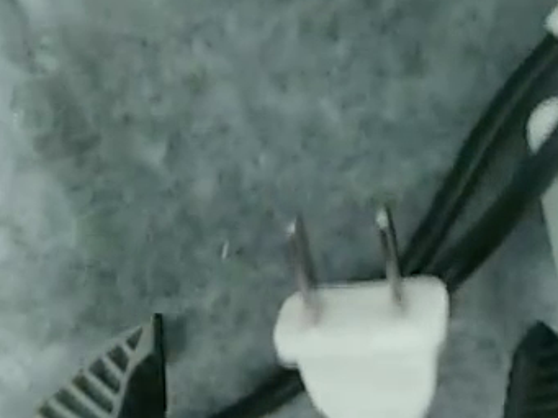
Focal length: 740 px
Could you estimate how far the spot at column 462, row 28 is from the camera?
It's 112 mm away.

Could you estimate how far the two-prong plug located at column 364, row 348 is from the camera?
I'd estimate 107 mm.

please estimate depth for the spot at column 117, row 25
Its depth is about 107 mm.

Quick check: how far is the two-prong plug located at column 364, row 348 from the spot at column 81, row 330?
It comes to 47 mm.

Estimate the distance between the camera and the spot at column 81, row 330.
120 mm from the camera.

Depth of the spot at column 531, row 197 from the viewer?
Close to 104 mm.

How far back from the lens is the spot at column 200, row 84?
Approximately 111 mm.

